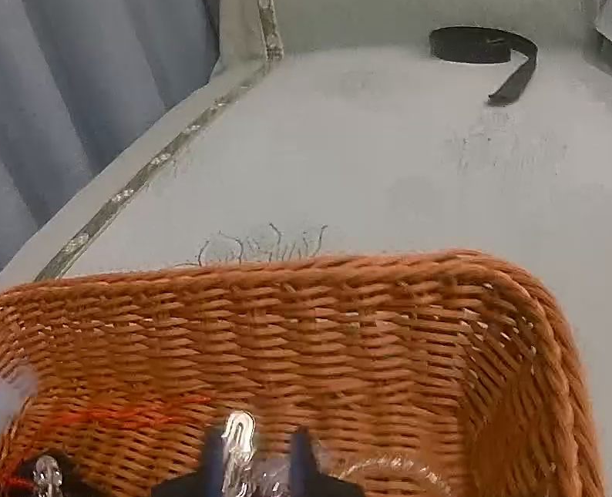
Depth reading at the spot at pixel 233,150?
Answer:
498 mm
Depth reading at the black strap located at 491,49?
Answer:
687 mm
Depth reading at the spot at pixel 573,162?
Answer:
368 mm
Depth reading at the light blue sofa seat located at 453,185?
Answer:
356 mm
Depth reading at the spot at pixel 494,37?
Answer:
714 mm
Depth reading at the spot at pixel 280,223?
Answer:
352 mm
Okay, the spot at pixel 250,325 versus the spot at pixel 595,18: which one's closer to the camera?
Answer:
The spot at pixel 250,325
